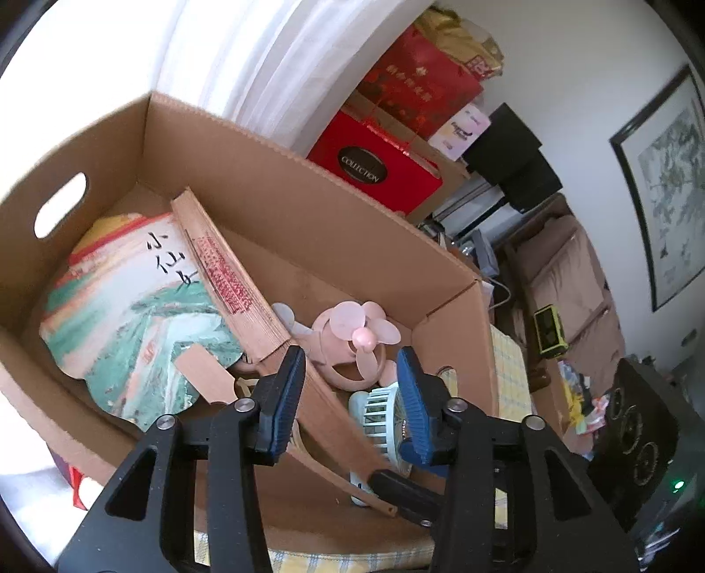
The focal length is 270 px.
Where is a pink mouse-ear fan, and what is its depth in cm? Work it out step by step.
Location: (348, 317)
Endpoints: (333, 333), (360, 305)
Apparent size = √((360 − 333)² + (333 − 305)²) = 39 px
Actual size ≈ 3.4 cm
Depth = focal length × actual size ÷ apparent size = 270 × 3.4 ÷ 39 = 23.5 cm
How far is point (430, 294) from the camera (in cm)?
27.7
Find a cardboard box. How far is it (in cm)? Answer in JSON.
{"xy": [287, 217], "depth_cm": 23.7}
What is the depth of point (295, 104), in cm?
19.0
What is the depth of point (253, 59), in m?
0.148
